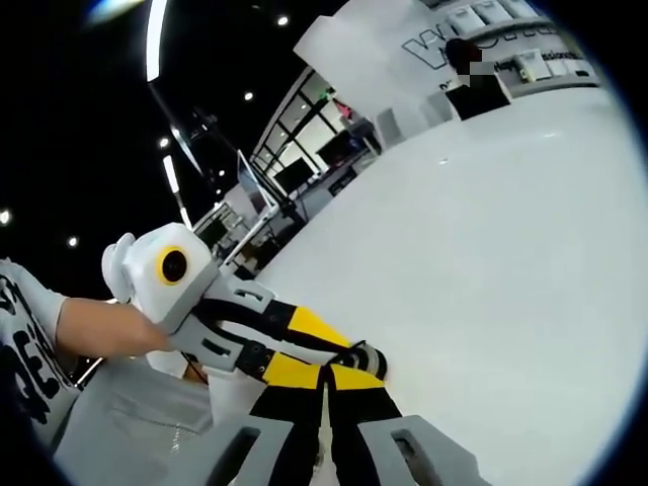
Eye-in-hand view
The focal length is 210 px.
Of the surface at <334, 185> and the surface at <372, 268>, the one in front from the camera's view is the surface at <372, 268>.
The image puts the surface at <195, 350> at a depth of 11.8 cm.
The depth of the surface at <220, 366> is 11.7 cm.
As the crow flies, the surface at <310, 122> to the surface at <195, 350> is 391.0 cm.
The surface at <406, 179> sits 42.1 cm from the camera.
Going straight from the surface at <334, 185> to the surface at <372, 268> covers 192.3 cm.
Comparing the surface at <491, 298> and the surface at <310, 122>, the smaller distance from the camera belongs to the surface at <491, 298>.
